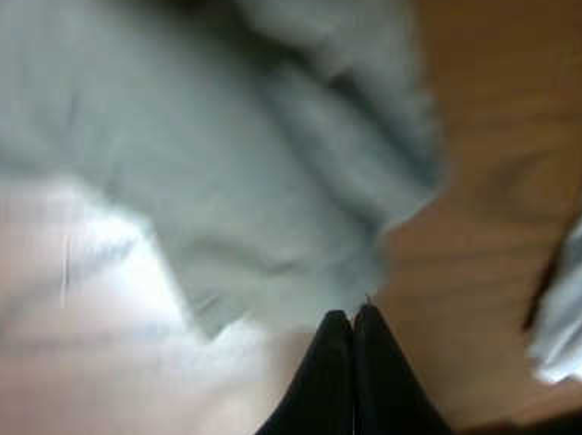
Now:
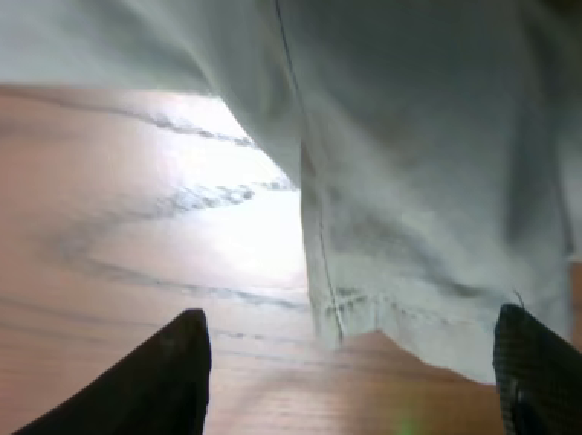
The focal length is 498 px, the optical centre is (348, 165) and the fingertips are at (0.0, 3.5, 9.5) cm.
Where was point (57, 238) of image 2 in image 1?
out of view
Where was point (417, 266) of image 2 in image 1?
[244, 259]
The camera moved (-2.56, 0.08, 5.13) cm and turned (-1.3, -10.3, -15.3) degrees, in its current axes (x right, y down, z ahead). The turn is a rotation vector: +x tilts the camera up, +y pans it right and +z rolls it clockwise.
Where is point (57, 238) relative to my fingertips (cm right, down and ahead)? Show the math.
Match in image 1: out of view, so can't triangulate
Depth ≈ 17.4 cm
Right of the camera = (x - centre x) · depth / focal length = (57 - 348) · 17.4 / 498 = -10.2 cm
Down from the camera = (y - centre y) · depth / focal length = (238 - 165) · 17.4 / 498 = 2.6 cm
From the fingertips = (right, down, depth) - fingertips = (-10.2, 2.6, 17.4) - (0.0, 3.5, 9.5) = (-10.2, -0.9, 7.9) cm
Would closing now pinch that exact spot? no
